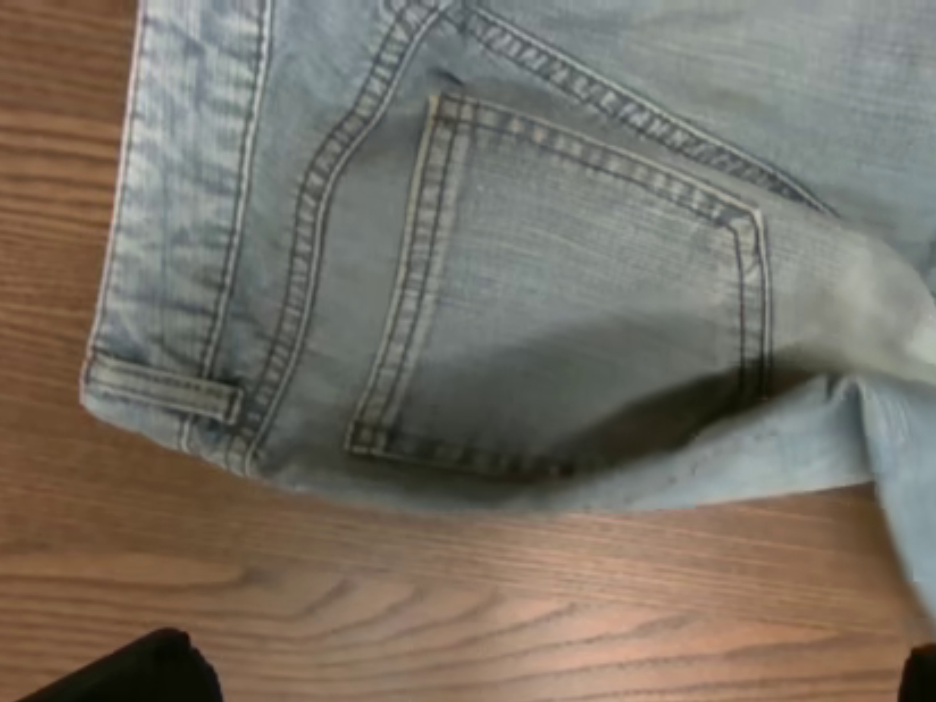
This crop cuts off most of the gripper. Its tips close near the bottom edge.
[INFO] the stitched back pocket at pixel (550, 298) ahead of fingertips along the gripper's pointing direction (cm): 19
